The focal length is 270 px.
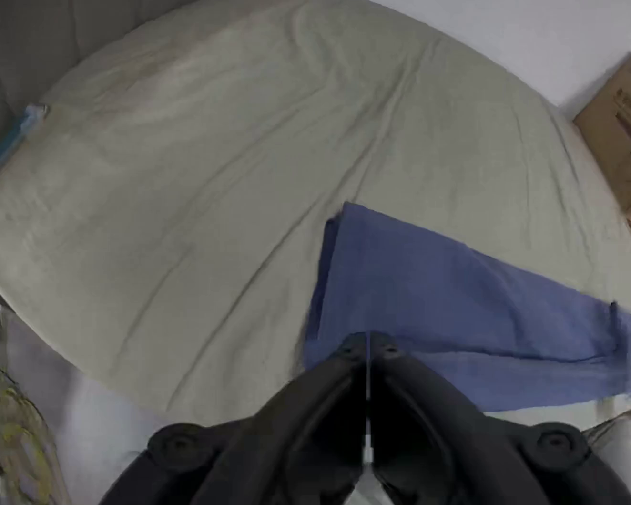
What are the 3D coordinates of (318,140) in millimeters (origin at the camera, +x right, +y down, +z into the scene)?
(1, -117, 271)

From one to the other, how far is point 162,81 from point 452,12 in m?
1.011

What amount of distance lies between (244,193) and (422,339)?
0.634 feet

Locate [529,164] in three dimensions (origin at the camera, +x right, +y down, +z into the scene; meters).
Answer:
(0.416, -0.168, 0.396)

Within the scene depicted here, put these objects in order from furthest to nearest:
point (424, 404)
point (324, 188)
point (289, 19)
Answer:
point (289, 19)
point (324, 188)
point (424, 404)

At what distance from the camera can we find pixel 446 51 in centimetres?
58.3

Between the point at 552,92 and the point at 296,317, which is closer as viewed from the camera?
the point at 296,317

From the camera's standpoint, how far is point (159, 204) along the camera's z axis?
0.655 ft

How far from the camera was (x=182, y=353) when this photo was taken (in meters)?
0.163

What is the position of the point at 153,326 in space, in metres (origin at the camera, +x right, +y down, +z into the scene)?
(-0.112, 0.052, 0.164)

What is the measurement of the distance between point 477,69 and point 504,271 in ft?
2.413

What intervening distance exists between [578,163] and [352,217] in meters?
0.894

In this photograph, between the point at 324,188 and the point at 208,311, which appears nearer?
the point at 208,311

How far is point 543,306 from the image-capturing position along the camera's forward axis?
241mm

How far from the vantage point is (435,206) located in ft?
0.898

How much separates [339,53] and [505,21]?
83.2cm

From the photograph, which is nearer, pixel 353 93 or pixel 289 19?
pixel 353 93

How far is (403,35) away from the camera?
1.786ft

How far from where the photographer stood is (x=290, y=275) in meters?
0.205

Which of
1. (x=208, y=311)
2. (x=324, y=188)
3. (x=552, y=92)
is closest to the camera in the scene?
(x=208, y=311)

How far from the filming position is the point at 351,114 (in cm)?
30.6

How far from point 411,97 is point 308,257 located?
33.7 centimetres

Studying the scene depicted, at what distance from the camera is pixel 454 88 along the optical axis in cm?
44.7
